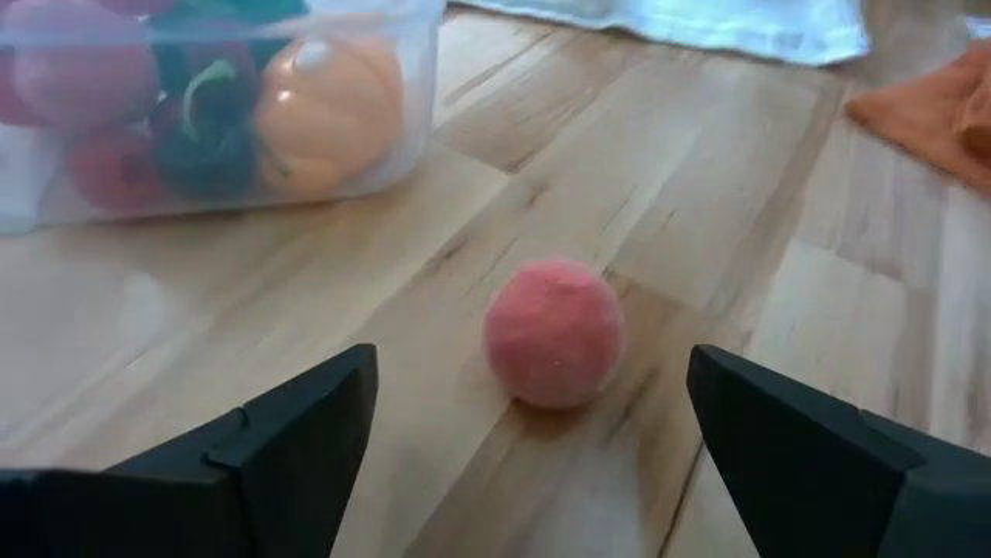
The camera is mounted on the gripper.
Input: With y growing downward, would a filter keeping objects whose y is greater than the y of the red cherry seen at (112, 160) keep the round pink toy fruit seen at (552, 327)? Return JSON.
Output: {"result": "yes"}
Input: Suppose the red cherry seen at (112, 160) stays put and the gripper edges left from the camera's view. Does the gap between them shrink? Return JSON.
Output: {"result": "yes"}
Input: Suppose a fan blew on the tupperware seen at (191, 106) from the side that faces the centre of the picture. Which way would it get pushed, left or right? Return JSON.
Output: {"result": "left"}
Input: Which edge of the image, right or left, is the gripper closer to than the red cherry seen at (112, 160) is? Return JSON.
Output: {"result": "right"}
Input: Sliding the round pink toy fruit seen at (552, 327) straight sideways in the image until it meets the tupperware seen at (191, 106), which direction would it travel: right or left? Return JSON.
Output: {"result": "left"}
